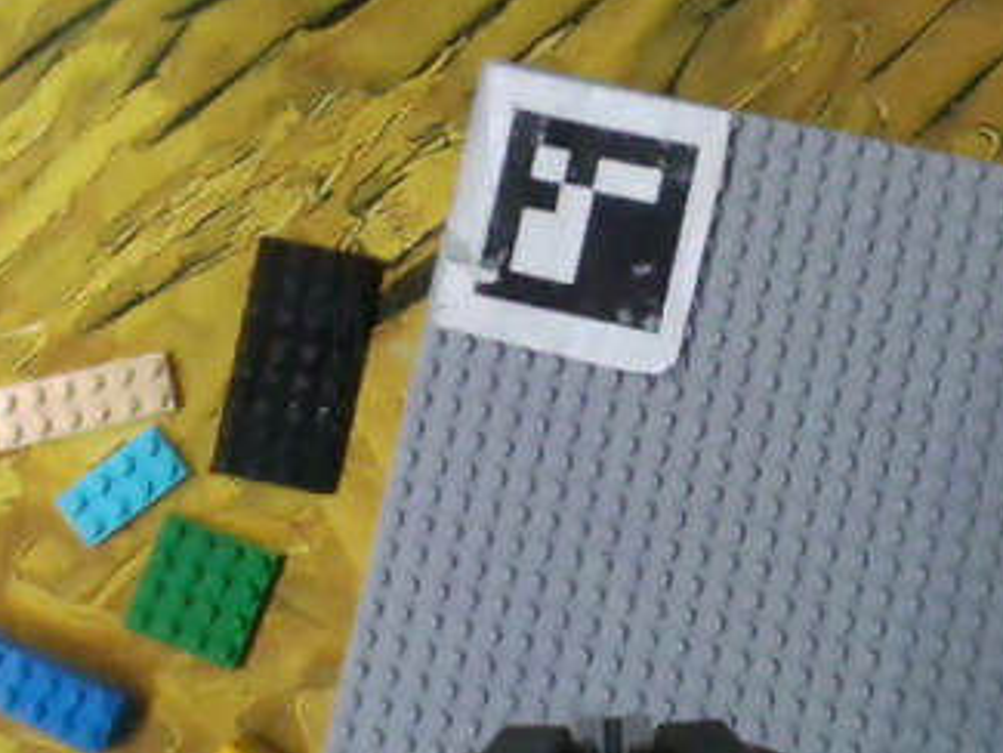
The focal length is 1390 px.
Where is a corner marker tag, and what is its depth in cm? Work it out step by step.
Pixel: (590, 174)
Endpoints: (550, 354), (610, 89)
Size in the image = sqrt((610 - 550)^2 + (354 - 89)^2) = 272 px
Actual size: about 7.1 cm
Depth = focal length * actual size / size in the image = 1390 * 7.1 / 272 = 36.3 cm
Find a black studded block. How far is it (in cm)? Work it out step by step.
Pixel: (316, 288)
Endpoints: (274, 481), (323, 252)
Size in the image = sqrt((323 - 274)^2 + (481 - 252)^2) = 234 px
Actual size: about 6.1 cm
Depth = focal length * actual size / size in the image = 1390 * 6.1 / 234 = 36.2 cm
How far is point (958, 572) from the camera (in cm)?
34.8
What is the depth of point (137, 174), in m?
0.370
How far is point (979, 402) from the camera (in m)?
0.352
